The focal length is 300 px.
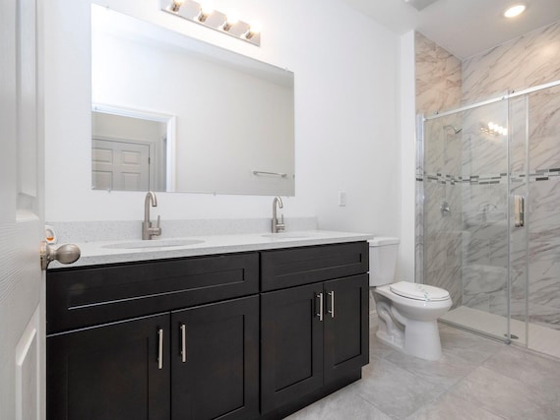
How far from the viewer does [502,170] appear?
2.44 m

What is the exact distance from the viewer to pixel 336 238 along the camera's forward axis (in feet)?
5.18

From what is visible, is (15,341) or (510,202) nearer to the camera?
(15,341)

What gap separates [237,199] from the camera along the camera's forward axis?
6.16ft

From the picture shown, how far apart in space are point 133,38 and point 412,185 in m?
2.33

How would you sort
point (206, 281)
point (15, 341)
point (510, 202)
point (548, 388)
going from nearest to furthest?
point (15, 341) → point (206, 281) → point (548, 388) → point (510, 202)

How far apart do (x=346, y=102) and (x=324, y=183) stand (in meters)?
0.70

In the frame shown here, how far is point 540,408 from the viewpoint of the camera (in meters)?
1.46

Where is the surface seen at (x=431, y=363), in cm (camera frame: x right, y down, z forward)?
(98, 99, 192)

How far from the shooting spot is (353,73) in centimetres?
244

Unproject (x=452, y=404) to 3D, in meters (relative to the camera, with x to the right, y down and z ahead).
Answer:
(0.88, 0.99, 1.51)

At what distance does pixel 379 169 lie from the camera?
8.60 feet

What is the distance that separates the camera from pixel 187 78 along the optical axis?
5.68 feet

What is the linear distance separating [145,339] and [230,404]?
462mm

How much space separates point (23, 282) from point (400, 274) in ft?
9.00

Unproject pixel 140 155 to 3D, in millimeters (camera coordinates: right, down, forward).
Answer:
(-717, -279, 1589)

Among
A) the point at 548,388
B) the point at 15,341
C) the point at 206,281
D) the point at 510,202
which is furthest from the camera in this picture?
the point at 510,202

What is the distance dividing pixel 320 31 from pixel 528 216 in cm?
228

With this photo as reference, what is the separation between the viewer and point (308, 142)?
7.11ft

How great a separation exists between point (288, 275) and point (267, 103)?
3.85 feet

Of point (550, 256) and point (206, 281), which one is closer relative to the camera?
point (206, 281)

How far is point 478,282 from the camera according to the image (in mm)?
2713
